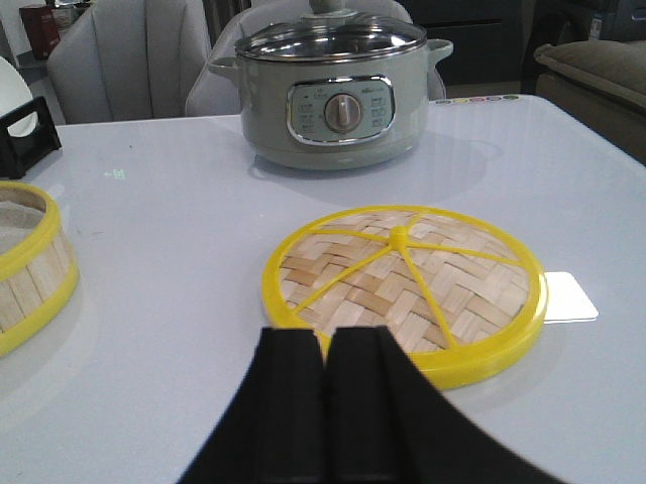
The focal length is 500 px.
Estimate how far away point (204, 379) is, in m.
0.33
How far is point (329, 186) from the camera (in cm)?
58.5
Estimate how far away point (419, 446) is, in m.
0.07
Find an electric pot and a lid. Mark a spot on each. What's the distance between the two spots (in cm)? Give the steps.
Electric pot: pixel (333, 83), depth: about 53.0 cm
Lid: pixel (456, 287), depth: about 35.2 cm
Gap in the image plane: about 21.4 cm
Depth gap = 53.0 - 35.2 = 17.8 cm
Total distance = sqrt(gap in the image plane^2 + depth gap^2) = sqrt(21.4^2 + 17.8^2) = 27.8 cm
